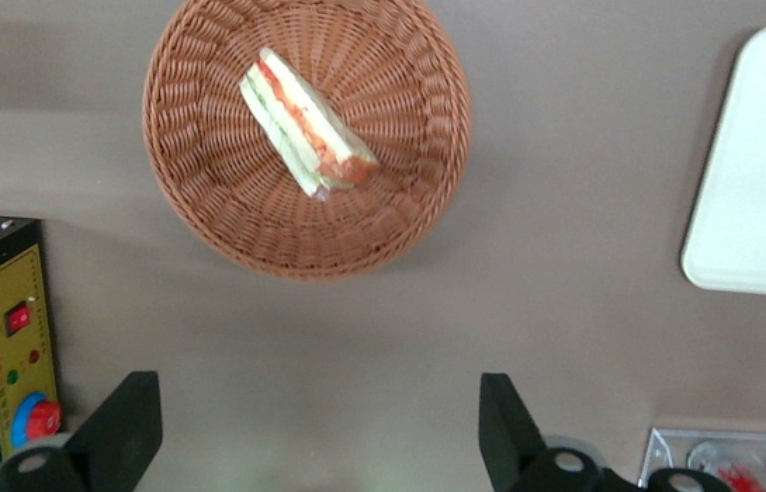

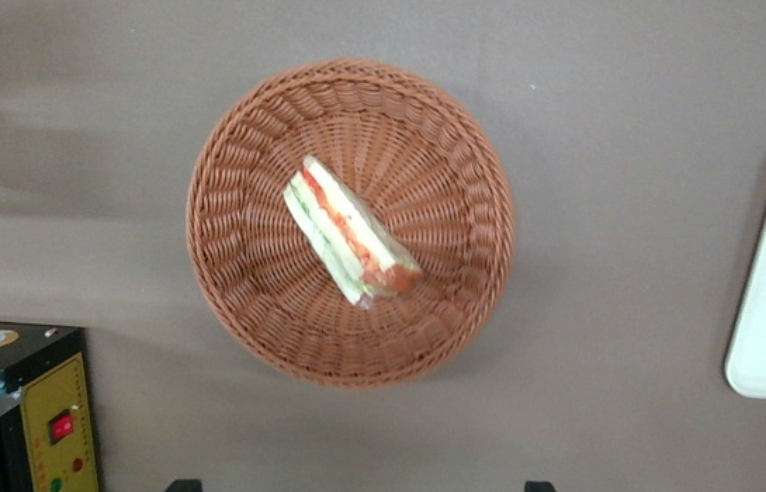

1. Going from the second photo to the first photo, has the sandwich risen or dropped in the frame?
Risen
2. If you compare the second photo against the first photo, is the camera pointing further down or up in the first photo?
Down
